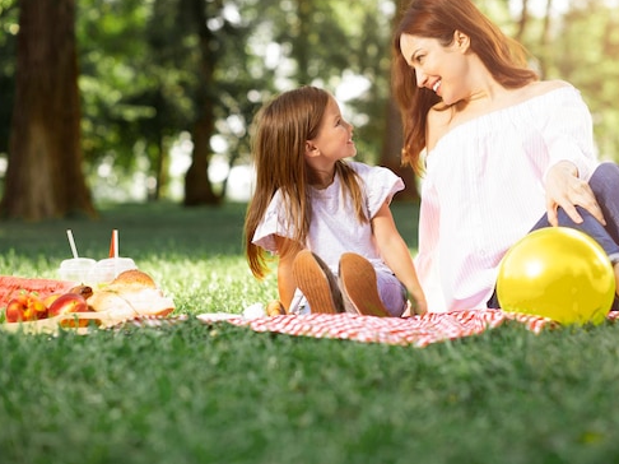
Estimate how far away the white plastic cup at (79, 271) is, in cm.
545.7
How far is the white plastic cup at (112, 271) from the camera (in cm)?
542.6
